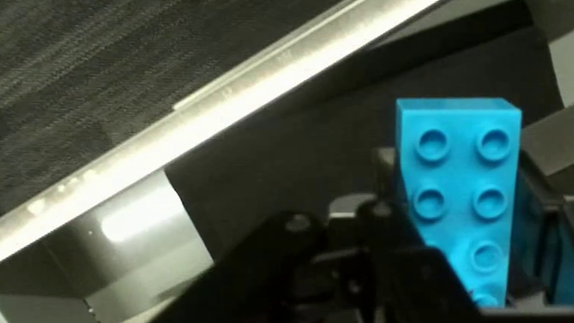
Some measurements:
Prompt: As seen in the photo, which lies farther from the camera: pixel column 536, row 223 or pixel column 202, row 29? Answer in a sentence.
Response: I think pixel column 202, row 29.

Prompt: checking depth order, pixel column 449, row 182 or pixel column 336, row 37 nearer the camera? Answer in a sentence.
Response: Pixel column 449, row 182 is closest.

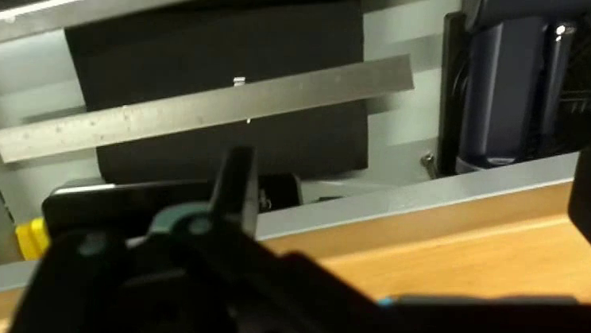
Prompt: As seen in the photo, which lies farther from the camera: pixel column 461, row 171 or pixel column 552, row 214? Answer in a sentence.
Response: I think pixel column 461, row 171.

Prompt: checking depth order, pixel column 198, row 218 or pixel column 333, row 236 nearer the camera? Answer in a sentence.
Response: Pixel column 198, row 218 is closest.

